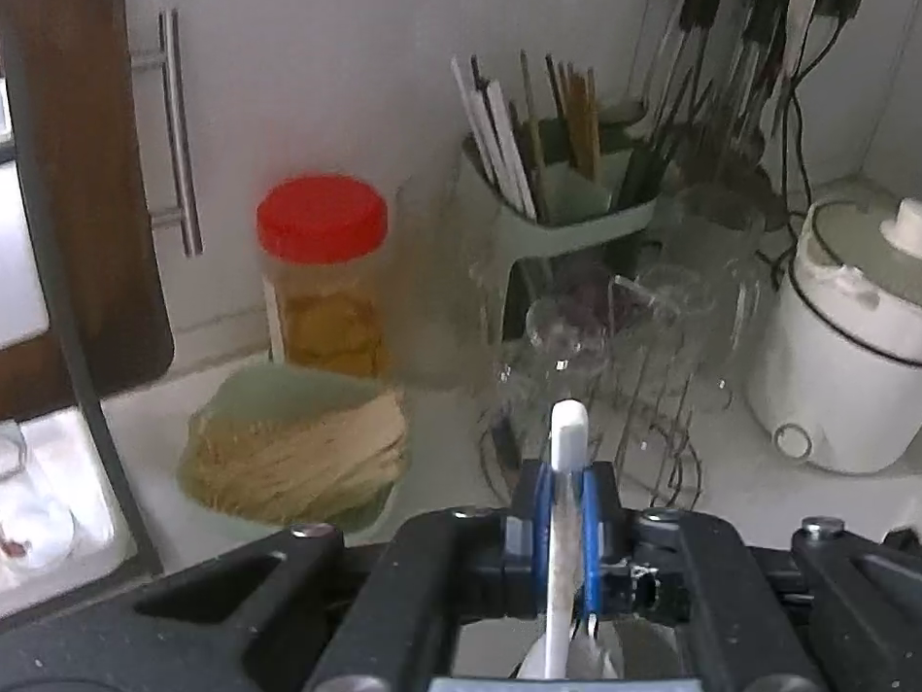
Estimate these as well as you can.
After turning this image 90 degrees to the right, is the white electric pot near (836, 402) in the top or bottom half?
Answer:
bottom
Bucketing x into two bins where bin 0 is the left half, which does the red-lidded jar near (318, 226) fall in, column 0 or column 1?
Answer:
column 0
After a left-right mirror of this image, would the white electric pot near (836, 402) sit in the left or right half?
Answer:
left
